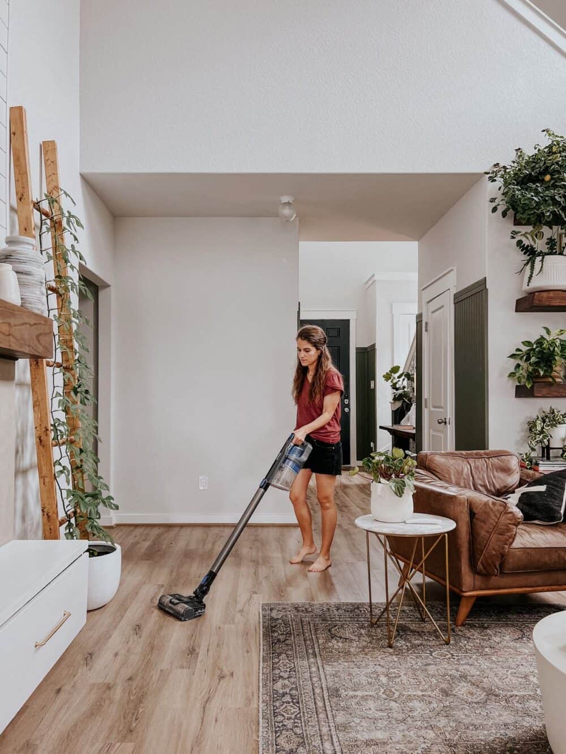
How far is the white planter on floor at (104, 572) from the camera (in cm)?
287.9
